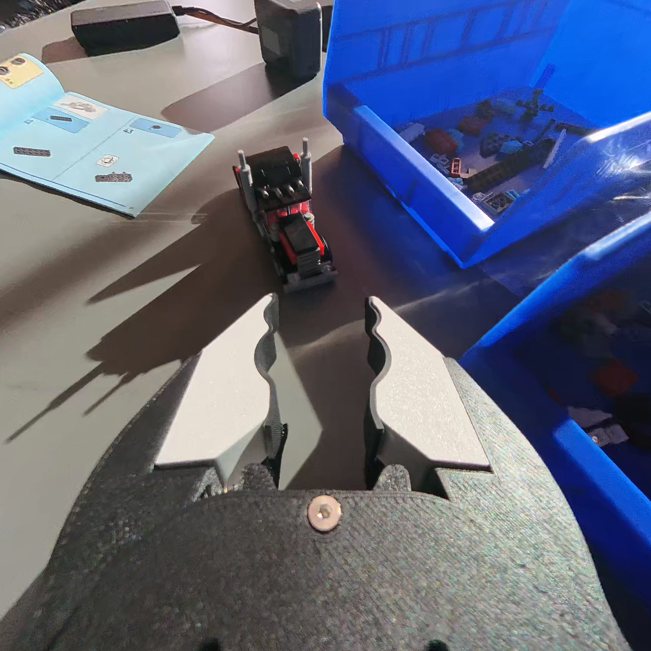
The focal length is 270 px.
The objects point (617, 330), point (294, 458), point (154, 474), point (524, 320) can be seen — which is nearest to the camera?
point (154, 474)

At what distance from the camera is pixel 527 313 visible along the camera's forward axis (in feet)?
0.343

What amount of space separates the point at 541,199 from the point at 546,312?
64mm

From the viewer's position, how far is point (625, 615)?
125 mm

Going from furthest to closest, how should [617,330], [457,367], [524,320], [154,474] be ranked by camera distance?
[617,330]
[524,320]
[457,367]
[154,474]

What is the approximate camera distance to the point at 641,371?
0.566 feet

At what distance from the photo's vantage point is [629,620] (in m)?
0.124

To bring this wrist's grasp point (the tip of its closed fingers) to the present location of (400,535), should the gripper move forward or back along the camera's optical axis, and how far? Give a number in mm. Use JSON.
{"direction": "back", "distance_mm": 105}

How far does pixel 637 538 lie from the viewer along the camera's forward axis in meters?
0.098

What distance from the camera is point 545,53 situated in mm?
309

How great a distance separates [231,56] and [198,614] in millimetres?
525

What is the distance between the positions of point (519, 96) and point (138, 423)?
18.72 inches

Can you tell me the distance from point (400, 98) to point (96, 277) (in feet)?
1.046

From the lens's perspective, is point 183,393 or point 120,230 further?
point 120,230

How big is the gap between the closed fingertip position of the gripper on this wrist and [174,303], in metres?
0.115

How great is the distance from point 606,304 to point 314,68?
15.40 inches

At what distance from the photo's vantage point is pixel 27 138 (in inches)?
10.65

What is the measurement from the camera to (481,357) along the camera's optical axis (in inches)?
4.91

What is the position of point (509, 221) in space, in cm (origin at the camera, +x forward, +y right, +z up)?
(15.0, 10.1, 5.7)

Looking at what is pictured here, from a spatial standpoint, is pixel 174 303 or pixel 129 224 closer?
pixel 174 303

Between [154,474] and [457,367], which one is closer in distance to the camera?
[154,474]

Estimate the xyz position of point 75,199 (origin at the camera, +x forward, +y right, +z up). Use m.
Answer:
(0.241, -0.220, 0.111)

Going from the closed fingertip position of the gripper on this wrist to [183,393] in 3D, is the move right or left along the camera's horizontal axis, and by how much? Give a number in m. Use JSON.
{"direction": "left", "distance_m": 0.039}

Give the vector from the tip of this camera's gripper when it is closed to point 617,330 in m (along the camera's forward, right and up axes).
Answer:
(0.031, 0.198, -0.018)

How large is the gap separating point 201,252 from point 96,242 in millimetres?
86

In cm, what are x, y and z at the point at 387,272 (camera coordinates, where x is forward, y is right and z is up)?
(21.1, 4.8, 4.1)

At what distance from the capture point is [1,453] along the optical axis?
152mm
